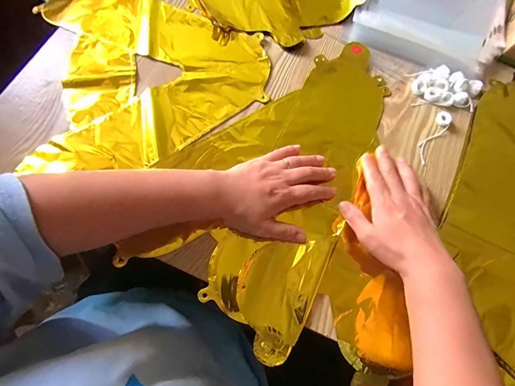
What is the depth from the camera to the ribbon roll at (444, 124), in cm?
40.8
